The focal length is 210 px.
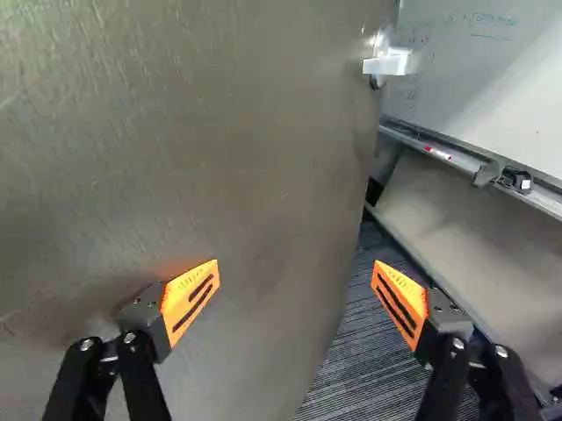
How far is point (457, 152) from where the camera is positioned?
2.563ft

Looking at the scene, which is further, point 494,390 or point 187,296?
point 187,296

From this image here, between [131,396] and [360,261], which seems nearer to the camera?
[131,396]

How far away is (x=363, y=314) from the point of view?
3.354 feet

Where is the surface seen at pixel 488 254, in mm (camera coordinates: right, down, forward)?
(833, 148, 852)

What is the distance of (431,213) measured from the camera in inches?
43.75

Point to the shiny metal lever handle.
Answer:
[386,64]

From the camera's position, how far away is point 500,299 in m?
0.82

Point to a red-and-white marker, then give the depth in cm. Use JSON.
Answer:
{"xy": [438, 153], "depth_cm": 81.5}

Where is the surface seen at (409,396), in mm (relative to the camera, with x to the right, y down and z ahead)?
(454, 665, 766)

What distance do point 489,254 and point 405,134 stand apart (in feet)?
2.11

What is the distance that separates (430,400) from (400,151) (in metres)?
1.59

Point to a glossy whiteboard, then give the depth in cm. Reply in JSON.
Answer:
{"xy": [500, 79], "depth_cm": 60.1}

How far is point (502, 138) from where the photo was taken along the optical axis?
63.6 centimetres

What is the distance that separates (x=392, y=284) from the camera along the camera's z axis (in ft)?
0.48

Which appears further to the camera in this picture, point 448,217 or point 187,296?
point 448,217

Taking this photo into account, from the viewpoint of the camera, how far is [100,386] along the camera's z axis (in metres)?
0.10

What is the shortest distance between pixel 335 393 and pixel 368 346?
23.8 centimetres

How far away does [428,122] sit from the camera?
2.917 feet

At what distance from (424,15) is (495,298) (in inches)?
46.61
